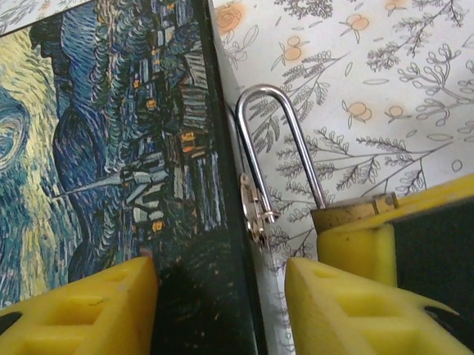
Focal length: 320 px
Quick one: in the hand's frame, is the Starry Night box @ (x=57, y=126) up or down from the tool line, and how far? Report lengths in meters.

0.026 m up

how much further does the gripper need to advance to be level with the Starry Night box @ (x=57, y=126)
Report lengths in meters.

0.057 m

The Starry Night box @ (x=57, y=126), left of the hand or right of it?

left

